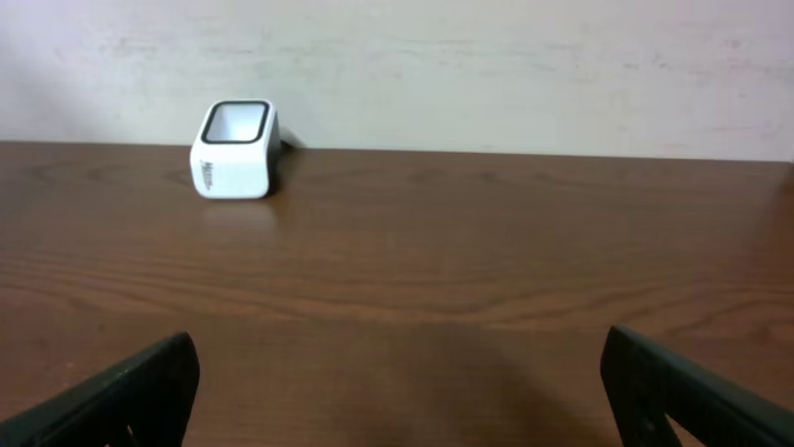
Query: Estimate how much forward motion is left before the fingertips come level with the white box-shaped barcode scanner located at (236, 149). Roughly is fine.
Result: 15 in
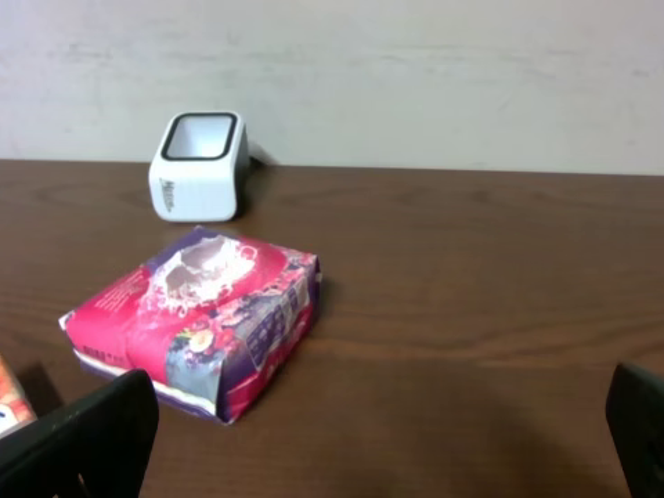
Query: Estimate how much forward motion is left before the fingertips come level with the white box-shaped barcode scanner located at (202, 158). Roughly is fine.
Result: 15 in
